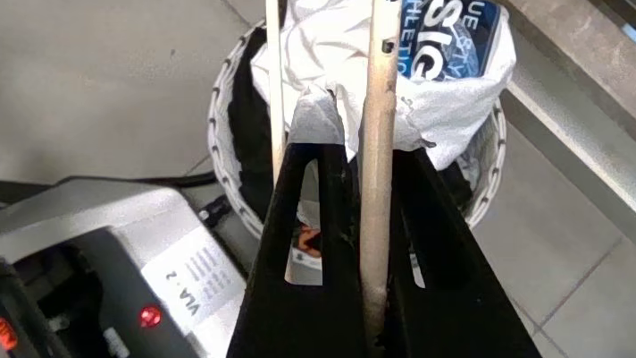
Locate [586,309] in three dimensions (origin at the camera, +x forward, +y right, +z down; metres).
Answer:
(1.029, 0.460, 0.221)

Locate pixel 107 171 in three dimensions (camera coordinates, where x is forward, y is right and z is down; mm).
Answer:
(1033, -378, -15)

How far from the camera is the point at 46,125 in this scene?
1044mm

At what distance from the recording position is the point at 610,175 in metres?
0.99

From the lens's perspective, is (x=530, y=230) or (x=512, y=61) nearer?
(x=512, y=61)

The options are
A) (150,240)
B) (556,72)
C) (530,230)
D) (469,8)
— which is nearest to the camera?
(469,8)

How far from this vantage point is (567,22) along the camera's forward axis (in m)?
0.84

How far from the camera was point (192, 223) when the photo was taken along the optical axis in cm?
76.4

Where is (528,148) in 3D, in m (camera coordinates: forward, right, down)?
(1.082, 0.387, -0.059)

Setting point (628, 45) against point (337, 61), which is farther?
point (628, 45)

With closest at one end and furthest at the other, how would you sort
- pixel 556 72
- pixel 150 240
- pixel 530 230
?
pixel 150 240, pixel 556 72, pixel 530 230

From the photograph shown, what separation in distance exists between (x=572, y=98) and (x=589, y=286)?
33.8 cm

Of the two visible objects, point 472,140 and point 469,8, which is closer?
point 469,8

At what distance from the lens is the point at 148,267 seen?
75.1 cm

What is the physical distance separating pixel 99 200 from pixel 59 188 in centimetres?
6.8

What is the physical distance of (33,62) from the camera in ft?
3.51

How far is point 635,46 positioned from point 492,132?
0.29 metres

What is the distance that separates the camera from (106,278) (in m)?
0.75

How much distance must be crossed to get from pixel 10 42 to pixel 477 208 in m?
0.92

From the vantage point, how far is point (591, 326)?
1024 mm

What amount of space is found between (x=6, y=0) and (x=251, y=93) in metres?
0.68

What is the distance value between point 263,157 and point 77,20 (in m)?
0.59

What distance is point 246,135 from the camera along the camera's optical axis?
75.7cm
